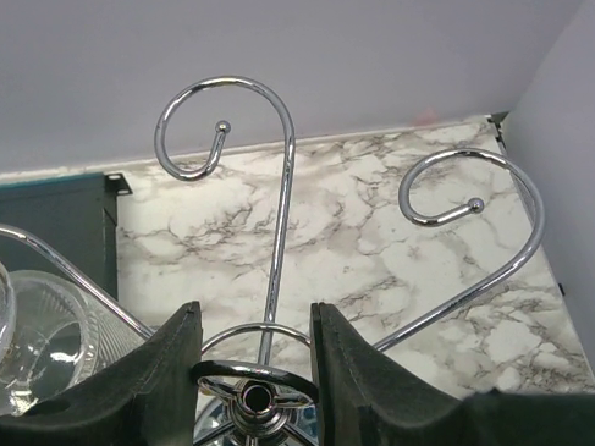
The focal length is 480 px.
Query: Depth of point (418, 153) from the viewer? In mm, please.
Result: roughly 594 mm
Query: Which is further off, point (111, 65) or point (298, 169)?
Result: point (298, 169)
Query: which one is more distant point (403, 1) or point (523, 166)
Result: point (523, 166)
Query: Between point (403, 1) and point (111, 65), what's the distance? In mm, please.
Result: roughly 279 mm
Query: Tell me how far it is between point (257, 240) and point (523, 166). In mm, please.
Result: roughly 354 mm
